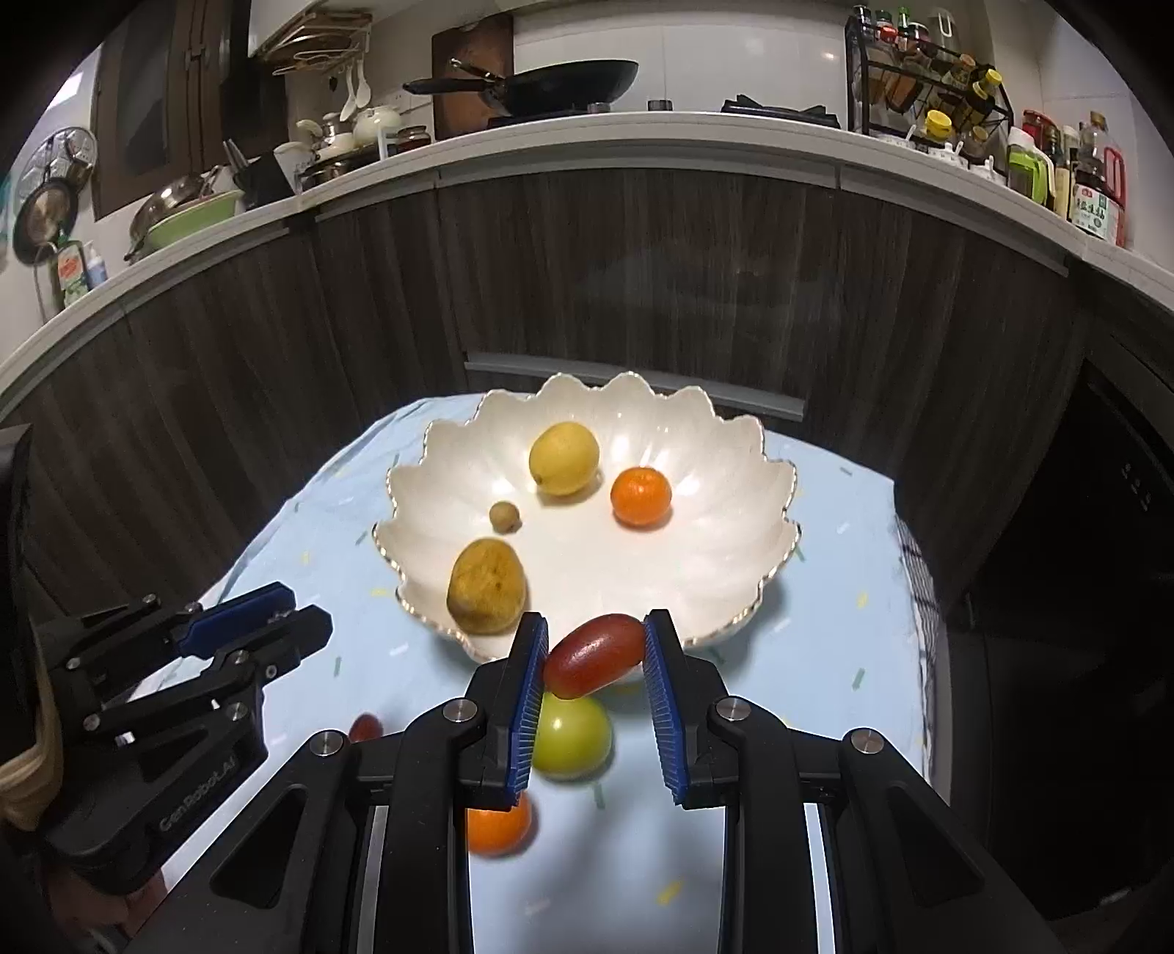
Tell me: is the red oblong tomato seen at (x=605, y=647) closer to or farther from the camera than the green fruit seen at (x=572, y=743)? closer
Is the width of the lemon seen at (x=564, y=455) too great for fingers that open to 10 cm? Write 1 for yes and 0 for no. 0
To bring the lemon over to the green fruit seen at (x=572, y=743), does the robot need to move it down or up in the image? down
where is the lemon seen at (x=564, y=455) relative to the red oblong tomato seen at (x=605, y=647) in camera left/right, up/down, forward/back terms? left by 2.5 cm, up by 7.3 cm, forward by 23.1 cm
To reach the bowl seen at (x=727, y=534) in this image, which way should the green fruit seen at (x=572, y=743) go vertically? up
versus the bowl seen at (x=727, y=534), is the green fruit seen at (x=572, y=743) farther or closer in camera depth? closer
